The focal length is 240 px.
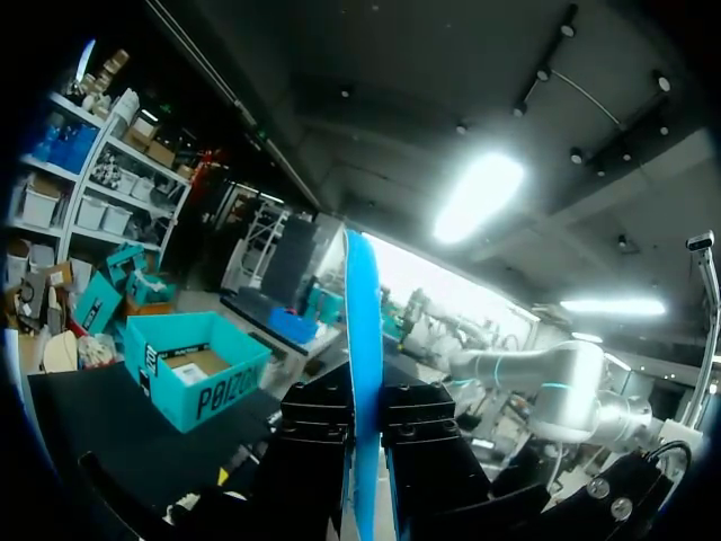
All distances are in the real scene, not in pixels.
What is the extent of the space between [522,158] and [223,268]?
507.4 cm

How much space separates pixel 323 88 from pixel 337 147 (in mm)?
1551

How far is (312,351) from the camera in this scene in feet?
4.70

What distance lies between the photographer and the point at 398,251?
239.33 inches

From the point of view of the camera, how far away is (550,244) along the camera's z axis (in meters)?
2.95

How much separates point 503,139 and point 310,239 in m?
2.17

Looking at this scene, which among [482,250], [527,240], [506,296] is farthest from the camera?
[506,296]

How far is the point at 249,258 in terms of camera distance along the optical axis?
425.1cm

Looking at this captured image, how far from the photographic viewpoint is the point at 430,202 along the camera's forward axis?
164.40 inches

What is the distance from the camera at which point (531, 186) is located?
2.17 metres

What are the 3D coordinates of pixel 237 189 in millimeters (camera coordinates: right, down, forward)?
(-2718, -1837, 4184)

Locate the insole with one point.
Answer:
[363,361]

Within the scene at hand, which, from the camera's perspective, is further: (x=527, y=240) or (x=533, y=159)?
(x=527, y=240)

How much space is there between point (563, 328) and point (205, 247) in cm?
886.2

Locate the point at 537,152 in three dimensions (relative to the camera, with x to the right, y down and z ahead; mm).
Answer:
(1707, -1256, 1682)

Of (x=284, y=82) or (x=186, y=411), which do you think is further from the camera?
(x=284, y=82)

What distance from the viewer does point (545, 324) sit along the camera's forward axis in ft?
17.83

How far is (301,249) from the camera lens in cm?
188.8
